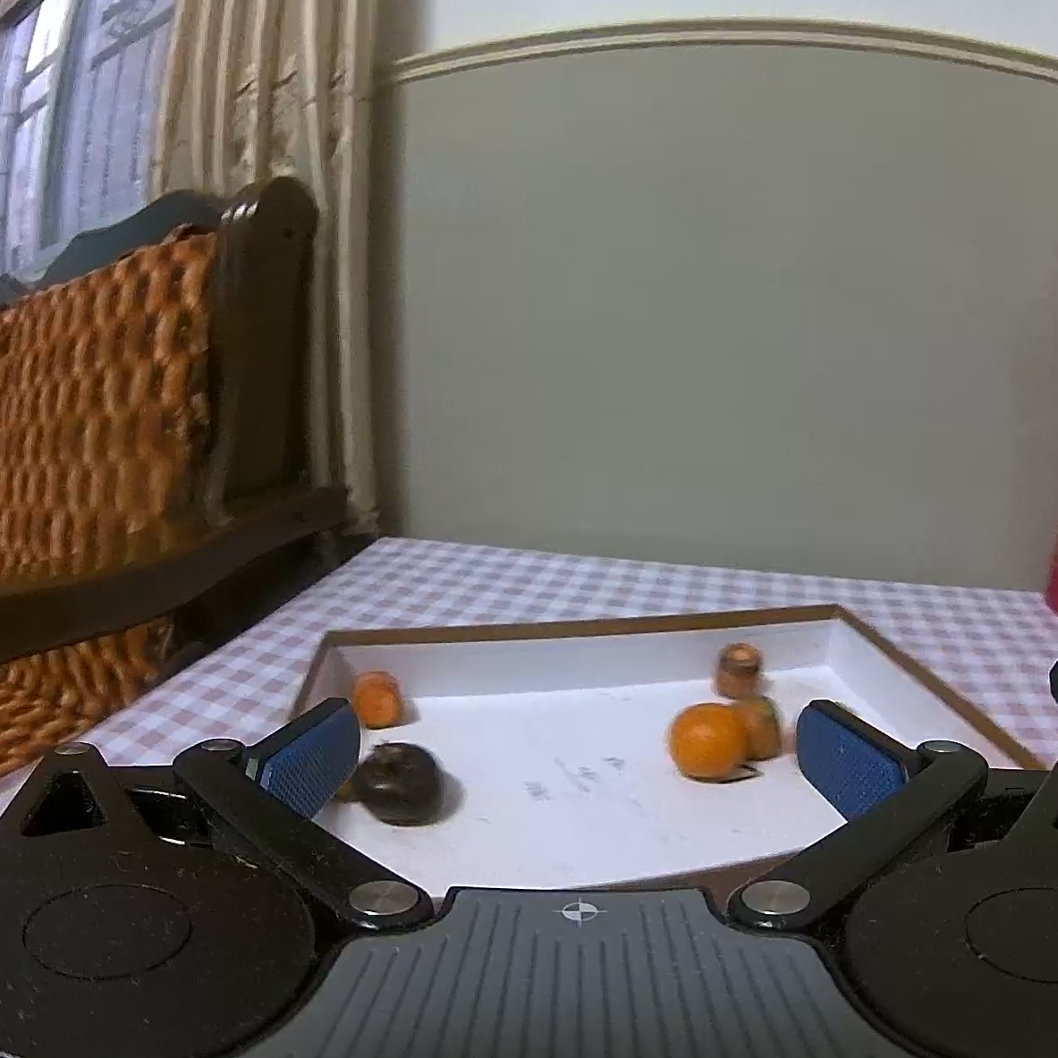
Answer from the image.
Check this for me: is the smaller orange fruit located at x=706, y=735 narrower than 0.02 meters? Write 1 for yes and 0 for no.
0
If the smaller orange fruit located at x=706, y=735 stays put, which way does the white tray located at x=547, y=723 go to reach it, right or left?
Right
